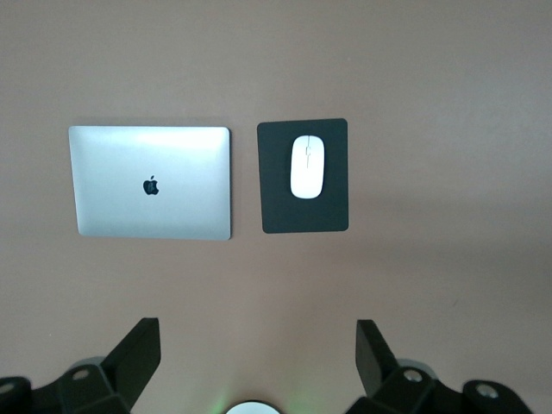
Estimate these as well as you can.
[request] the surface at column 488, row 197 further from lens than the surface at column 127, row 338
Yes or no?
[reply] yes
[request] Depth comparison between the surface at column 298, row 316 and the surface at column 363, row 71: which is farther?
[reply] the surface at column 298, row 316
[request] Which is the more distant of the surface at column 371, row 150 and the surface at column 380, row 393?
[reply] the surface at column 371, row 150
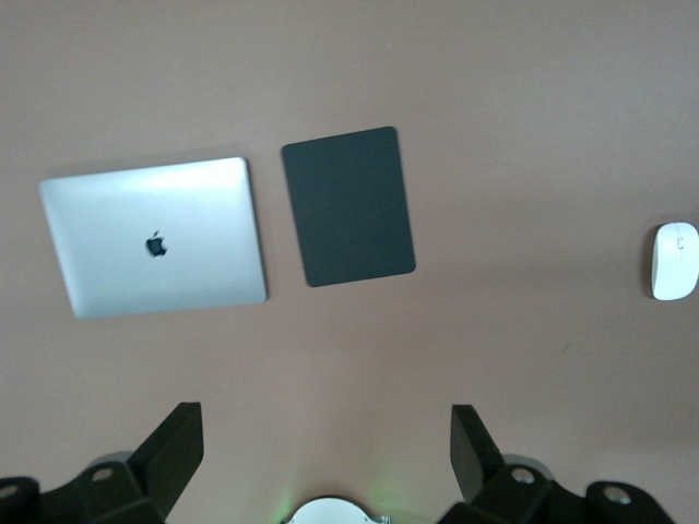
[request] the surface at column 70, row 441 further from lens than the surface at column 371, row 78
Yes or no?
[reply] yes
